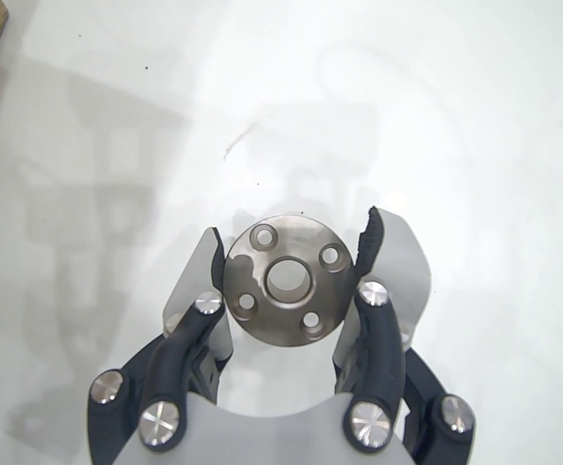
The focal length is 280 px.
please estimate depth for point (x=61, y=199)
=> 6.2 in
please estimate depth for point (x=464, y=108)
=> 6.2 in
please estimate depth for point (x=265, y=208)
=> 6.2 in
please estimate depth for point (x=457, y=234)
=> 6.2 in
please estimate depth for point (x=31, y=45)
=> 6.1 in
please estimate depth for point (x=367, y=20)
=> 6.1 in
